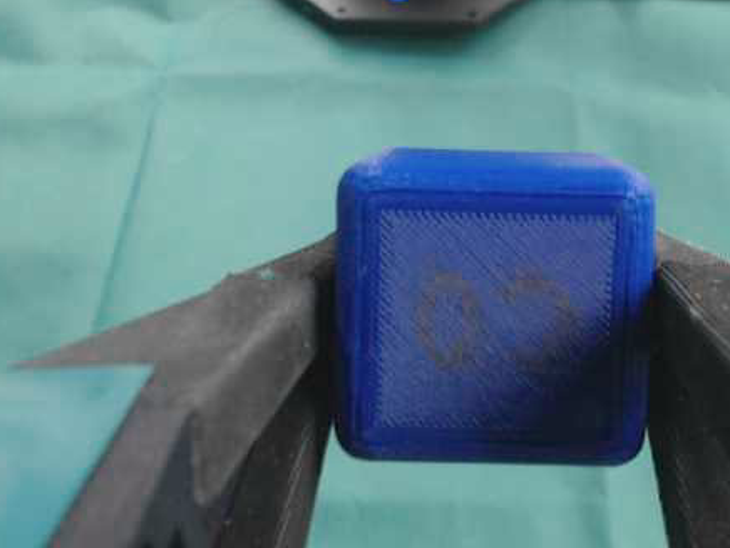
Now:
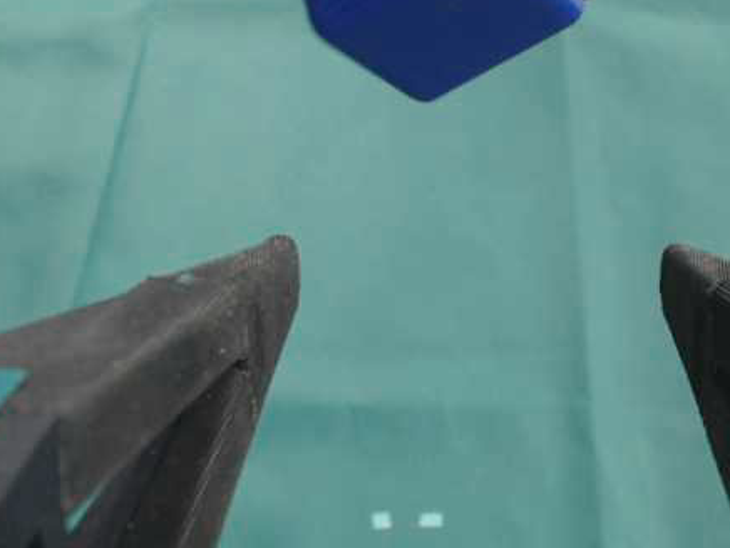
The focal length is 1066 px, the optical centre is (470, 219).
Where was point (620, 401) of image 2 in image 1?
[636, 497]
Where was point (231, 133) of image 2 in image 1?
[239, 213]
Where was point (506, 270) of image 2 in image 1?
hidden
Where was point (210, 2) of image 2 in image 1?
[219, 79]
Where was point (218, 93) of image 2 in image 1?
[226, 172]
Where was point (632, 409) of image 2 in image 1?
[648, 506]
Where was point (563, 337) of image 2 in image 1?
hidden
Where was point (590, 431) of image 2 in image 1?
[605, 529]
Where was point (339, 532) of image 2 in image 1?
out of view
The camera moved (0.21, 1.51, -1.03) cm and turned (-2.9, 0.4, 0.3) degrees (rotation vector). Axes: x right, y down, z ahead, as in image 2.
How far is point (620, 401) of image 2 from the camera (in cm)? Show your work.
Match in image 1: (636, 497)
Lens distortion: small
Without the rotation = (636, 497) rotated by (2.9, -0.4, -0.3) degrees = (628, 439)
Parallax in y = 439 - 401 = 38 px
Pixels from centre = 439 - 219 = 220 px
Depth = (focal length * move down - pixels from centre * move ahead) / parallax = (1066 * 1.51 - 220 * (-1.03)) / 38 = (1609.66 - (-226.6)) / 38 = 1836.26 / 38 = 48.3 cm
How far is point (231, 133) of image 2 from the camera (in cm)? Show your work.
Match in image 1: (239, 213)
Lens distortion: small
Without the rotation = (239, 213) rotated by (2.9, -0.4, -0.3) degrees = (231, 160)
Parallax in y = 160 - 133 = 27 px
Pixels from centre = 160 - 219 = -59 px
Depth = (focal length * move down - pixels from centre * move ahead) / parallax = (1066 * 1.51 - (-59) * (-1.03)) / 27 = (1609.66 - 60.77) / 27 = 1548.89 / 27 = 57.4 cm
